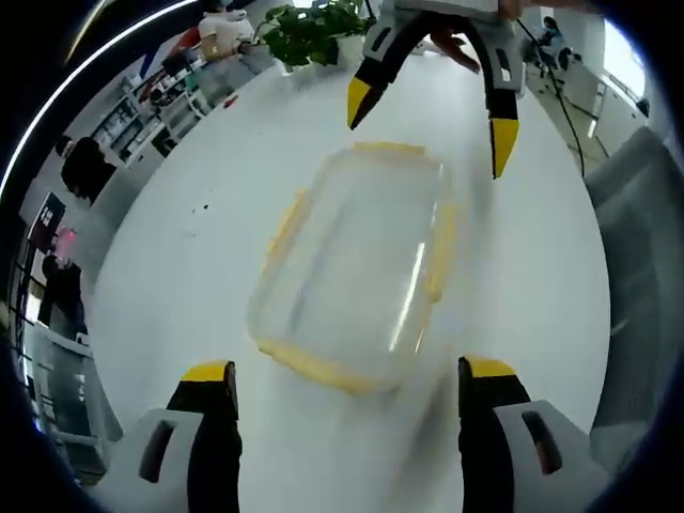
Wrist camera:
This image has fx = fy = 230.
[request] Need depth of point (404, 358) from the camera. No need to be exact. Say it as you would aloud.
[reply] sixteen centimetres
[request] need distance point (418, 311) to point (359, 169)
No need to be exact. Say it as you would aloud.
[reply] eighteen centimetres
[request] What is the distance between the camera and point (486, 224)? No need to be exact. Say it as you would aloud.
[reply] twenty centimetres
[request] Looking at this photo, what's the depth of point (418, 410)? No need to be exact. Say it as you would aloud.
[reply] fourteen centimetres
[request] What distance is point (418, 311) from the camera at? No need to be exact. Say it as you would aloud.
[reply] eighteen centimetres
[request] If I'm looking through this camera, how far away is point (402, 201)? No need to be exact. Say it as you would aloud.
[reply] twenty-three centimetres
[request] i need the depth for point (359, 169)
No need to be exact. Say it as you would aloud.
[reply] twenty-seven centimetres
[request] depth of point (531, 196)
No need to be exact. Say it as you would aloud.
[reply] twenty centimetres
